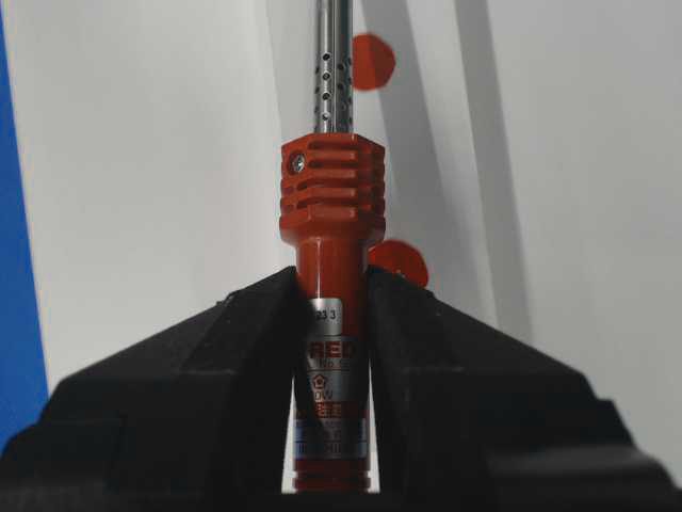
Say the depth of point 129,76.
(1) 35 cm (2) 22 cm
2
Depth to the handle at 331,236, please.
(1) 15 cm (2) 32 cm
1
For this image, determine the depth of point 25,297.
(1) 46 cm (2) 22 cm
2
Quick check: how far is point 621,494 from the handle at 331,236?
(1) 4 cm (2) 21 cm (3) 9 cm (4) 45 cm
3
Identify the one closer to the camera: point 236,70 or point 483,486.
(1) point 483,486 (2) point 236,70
1
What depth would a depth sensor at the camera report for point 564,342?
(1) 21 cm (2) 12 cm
1
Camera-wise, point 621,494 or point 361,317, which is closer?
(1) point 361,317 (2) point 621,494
2
